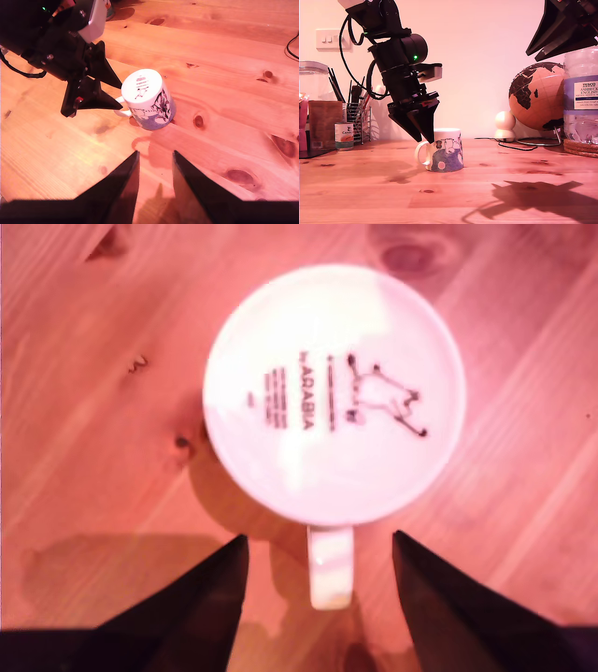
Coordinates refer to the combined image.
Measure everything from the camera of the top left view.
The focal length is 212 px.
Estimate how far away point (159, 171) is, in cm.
34.6
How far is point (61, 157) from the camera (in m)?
0.419
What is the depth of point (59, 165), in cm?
41.1
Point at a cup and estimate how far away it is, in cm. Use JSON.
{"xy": [149, 100], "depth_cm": 32.8}
